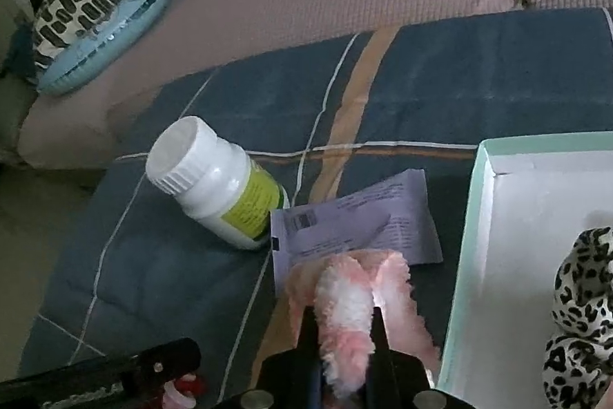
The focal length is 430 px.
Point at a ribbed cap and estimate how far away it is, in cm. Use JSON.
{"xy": [179, 157], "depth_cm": 23.6}
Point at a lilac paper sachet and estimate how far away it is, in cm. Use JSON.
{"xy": [355, 220], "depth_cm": 24.9}
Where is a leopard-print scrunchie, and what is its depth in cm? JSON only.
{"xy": [598, 314], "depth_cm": 13.4}
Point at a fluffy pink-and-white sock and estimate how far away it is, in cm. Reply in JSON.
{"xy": [345, 327], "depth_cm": 10.5}
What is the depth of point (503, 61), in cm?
27.7
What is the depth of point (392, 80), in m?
0.318
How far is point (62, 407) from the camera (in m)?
0.118
